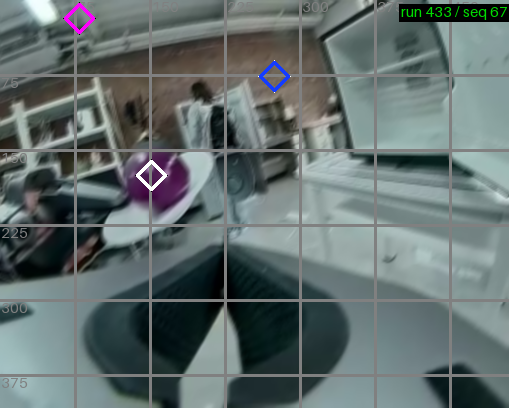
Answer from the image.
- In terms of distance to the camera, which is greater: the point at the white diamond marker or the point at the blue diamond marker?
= point at the blue diamond marker
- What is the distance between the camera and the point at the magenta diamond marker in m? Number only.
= 1.43
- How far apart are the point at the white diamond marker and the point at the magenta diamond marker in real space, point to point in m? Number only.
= 3.17
